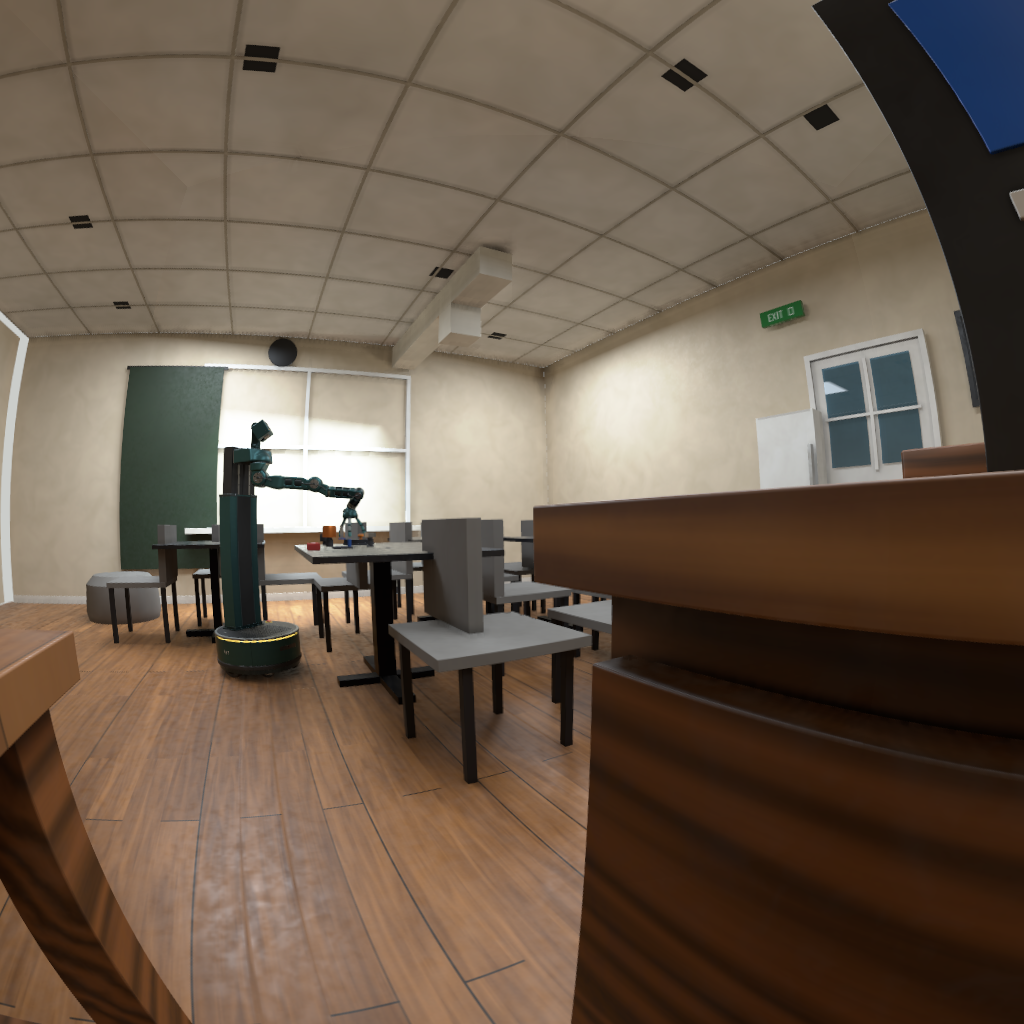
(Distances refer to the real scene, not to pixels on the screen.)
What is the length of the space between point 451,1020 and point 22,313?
252.34 inches

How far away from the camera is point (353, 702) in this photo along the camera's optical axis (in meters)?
2.12

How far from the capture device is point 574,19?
53.66 inches

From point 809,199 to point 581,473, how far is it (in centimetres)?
426.6

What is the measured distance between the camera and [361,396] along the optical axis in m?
5.59

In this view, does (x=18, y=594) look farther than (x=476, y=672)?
Yes

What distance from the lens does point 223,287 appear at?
3687 millimetres

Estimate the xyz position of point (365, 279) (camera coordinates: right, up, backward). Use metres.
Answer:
(-1.370, 2.175, -3.995)

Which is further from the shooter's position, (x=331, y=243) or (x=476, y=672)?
(x=331, y=243)

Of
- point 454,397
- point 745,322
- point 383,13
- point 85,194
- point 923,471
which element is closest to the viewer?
point 923,471

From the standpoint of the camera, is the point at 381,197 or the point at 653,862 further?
the point at 381,197

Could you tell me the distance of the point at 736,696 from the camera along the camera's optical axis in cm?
18.6

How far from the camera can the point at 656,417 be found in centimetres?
497.9

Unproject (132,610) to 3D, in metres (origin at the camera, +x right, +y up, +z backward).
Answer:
(-3.379, -0.877, -3.285)

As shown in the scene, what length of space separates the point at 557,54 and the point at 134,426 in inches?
208.90

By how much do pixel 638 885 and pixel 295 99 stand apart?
313.3 centimetres

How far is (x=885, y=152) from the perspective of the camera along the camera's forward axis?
69.98 inches

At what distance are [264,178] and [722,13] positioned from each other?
285.2 cm

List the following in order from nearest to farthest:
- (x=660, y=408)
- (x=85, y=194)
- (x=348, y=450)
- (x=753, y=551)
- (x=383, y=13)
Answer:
1. (x=753, y=551)
2. (x=383, y=13)
3. (x=85, y=194)
4. (x=660, y=408)
5. (x=348, y=450)

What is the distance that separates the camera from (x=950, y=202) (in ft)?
0.84

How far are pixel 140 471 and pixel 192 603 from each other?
1.60 m

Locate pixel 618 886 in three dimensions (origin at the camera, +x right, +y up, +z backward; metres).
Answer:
(0.064, -0.225, -0.222)

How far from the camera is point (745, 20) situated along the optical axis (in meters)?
1.19
